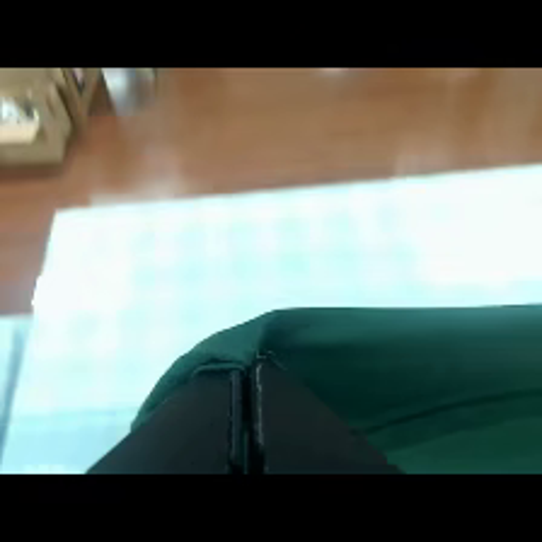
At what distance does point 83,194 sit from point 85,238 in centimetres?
13.3

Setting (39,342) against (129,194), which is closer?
(39,342)

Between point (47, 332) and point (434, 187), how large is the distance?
2.082 ft

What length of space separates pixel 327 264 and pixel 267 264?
0.089 meters

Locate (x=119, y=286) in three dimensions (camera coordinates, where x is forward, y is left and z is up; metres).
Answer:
(0.866, 0.197, -0.009)

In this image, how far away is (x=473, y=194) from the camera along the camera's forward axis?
36.06 inches

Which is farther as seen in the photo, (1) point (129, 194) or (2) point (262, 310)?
(1) point (129, 194)

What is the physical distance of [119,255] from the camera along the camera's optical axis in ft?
2.970

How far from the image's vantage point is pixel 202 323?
31.92 inches

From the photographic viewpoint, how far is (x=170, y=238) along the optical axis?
3.007 ft

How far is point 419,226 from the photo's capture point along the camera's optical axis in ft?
2.904

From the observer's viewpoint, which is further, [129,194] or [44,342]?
[129,194]

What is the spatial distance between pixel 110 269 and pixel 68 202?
0.209 m

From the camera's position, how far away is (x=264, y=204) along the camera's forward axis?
94.5 cm

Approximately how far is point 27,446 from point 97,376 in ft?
0.393

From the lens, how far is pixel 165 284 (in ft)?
2.824

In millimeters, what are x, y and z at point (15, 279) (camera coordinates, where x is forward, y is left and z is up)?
(913, 372, 1)

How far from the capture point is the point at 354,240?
87.9cm

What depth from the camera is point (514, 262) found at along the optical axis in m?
0.827

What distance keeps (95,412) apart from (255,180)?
48.7 cm

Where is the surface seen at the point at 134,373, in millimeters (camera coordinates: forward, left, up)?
(771, 157, -124)
